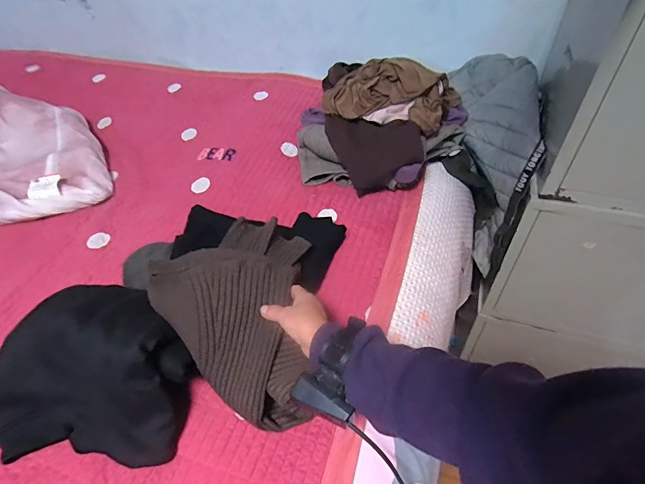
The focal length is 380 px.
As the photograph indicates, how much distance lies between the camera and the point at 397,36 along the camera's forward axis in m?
1.017

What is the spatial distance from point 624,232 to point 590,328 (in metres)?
0.298

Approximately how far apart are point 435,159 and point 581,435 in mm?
738

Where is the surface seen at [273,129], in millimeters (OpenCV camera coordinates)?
(-118, -272, 933)

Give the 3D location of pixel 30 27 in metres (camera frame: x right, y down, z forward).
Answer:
(-1.023, -0.750, 1.348)

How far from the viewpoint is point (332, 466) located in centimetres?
46.8

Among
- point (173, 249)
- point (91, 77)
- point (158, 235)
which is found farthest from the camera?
point (91, 77)

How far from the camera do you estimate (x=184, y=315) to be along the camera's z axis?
19.82 inches

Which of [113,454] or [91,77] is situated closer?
[113,454]

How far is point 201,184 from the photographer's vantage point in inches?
32.13

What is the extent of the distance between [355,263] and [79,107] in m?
0.982

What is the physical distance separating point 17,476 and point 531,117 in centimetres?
100.5

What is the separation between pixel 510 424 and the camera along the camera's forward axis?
0.266 m

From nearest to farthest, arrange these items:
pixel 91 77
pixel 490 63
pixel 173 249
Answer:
1. pixel 173 249
2. pixel 490 63
3. pixel 91 77

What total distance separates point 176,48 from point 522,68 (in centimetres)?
100.6

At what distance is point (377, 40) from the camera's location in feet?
3.442

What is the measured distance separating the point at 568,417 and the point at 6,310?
2.669 ft

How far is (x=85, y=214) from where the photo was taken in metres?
0.820

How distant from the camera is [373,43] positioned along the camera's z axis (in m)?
1.059

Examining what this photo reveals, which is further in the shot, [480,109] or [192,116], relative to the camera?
[192,116]

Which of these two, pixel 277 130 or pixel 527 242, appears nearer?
pixel 527 242

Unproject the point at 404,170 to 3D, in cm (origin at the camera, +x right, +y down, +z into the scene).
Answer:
(15.5, -13.6, 73.1)

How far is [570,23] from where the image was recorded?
71.2 cm
